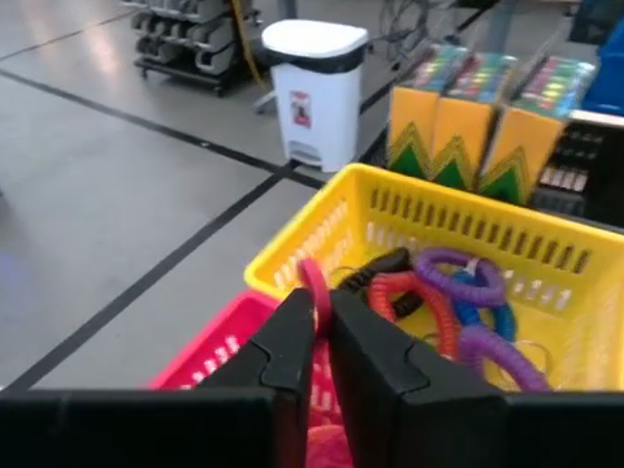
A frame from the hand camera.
What is the up/down distance the TCP must travel in the tool frame to align with the black basket seen at <598, 154>? (in millimetres)
up: 12 millimetres
Is it a move to the right to line the TCP up with the yellow basket seen at <475, 233>?
yes
How far is the yellow basket seen at <475, 233> in front of your fingers, counting only the direction they point? (in millimetres)
roughly 124 millimetres
Could you tell me how far to the left or right the black basket seen at <598, 154> is from the fingers? (in millimetres)
right: 203 millimetres
